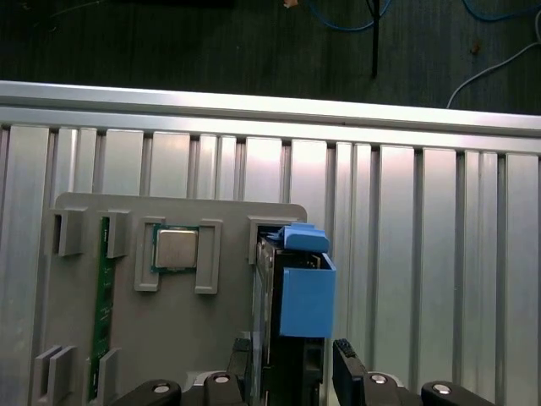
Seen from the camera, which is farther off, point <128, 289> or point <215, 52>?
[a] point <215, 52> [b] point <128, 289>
a
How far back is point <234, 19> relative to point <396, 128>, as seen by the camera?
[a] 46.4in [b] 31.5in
b
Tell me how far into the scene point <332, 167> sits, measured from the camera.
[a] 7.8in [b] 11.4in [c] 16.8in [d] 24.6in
b
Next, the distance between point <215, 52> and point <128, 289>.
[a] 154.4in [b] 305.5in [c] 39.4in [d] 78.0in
c
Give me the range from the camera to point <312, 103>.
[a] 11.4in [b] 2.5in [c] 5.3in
a
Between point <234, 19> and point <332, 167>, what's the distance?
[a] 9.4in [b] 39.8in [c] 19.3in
b
